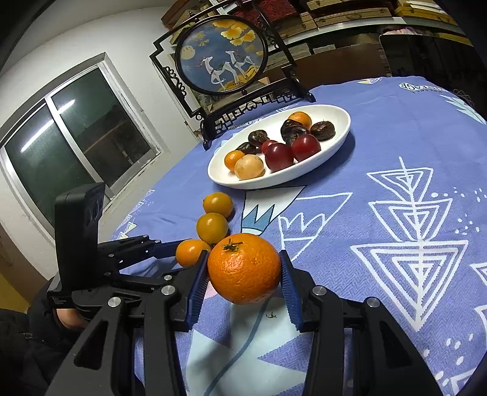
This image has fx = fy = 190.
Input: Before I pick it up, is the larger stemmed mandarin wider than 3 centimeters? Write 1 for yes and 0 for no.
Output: 1
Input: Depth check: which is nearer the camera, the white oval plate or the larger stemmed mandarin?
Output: The larger stemmed mandarin.
